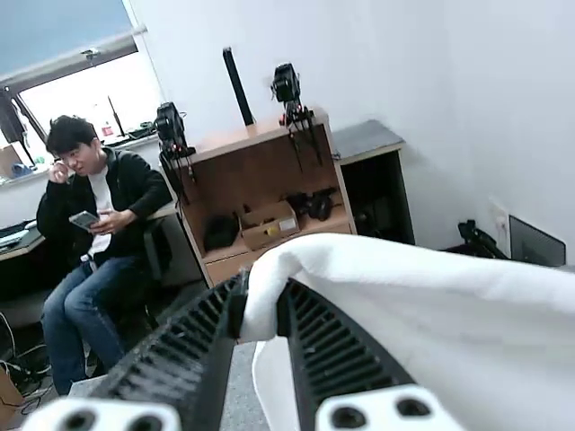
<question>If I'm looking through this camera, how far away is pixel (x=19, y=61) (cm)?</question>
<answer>195 centimeters</answer>
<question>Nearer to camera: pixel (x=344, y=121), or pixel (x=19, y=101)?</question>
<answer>Pixel (x=344, y=121)</answer>
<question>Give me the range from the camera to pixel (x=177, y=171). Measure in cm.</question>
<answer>133 centimeters</answer>
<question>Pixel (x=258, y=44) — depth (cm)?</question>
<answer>162 centimeters</answer>
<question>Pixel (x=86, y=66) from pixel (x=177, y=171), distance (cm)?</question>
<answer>100 centimeters</answer>
